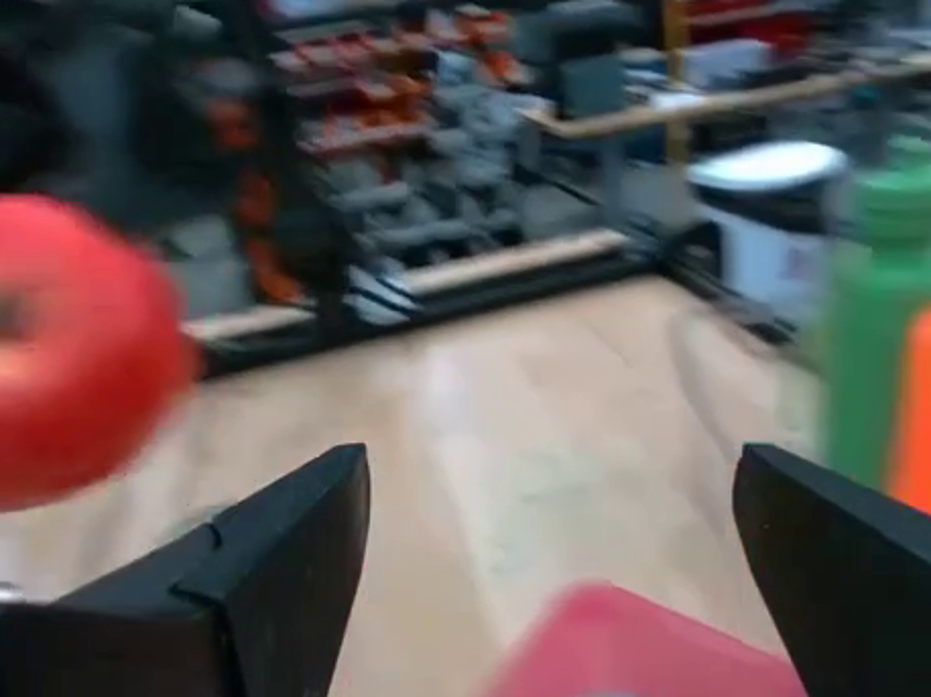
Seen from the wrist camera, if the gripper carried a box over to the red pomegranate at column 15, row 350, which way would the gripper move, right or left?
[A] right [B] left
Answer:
B
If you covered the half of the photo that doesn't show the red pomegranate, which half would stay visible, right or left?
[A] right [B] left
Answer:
B
